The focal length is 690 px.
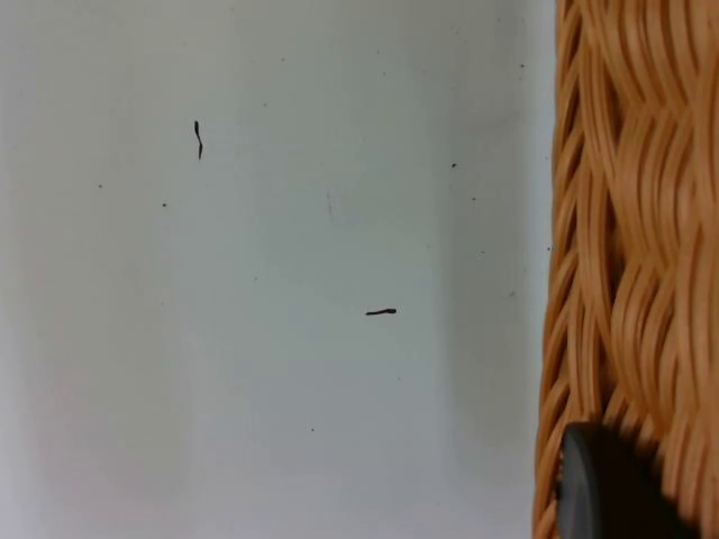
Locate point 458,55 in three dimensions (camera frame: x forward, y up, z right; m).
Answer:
(0.301, 0.098, 0.041)

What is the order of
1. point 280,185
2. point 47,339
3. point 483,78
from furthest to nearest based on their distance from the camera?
1. point 483,78
2. point 280,185
3. point 47,339

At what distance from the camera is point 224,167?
26.2 cm

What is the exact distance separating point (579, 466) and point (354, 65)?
0.671ft

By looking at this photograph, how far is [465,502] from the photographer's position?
32.5 centimetres

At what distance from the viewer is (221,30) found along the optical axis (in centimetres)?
25.7

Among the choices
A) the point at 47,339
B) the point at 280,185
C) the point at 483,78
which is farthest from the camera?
the point at 483,78

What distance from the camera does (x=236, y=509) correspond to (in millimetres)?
277

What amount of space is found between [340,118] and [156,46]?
7.4 centimetres

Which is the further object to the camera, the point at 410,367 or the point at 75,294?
the point at 410,367

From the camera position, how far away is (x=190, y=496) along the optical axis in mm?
269

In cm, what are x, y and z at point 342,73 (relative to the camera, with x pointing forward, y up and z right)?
(27.9, 8.4, -0.9)

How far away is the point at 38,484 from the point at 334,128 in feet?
0.564

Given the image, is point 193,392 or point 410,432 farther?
point 410,432

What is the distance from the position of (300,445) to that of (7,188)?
0.146 meters

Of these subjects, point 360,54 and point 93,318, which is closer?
point 93,318

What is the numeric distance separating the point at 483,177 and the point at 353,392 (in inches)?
4.43

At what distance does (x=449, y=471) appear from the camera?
32.0cm

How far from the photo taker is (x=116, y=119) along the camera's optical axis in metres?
0.245

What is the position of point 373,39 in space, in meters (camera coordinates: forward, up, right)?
(0.283, 0.099, 0.004)

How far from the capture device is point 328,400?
0.290 metres

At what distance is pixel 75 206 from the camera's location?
0.793ft

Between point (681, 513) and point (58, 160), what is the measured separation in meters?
0.216
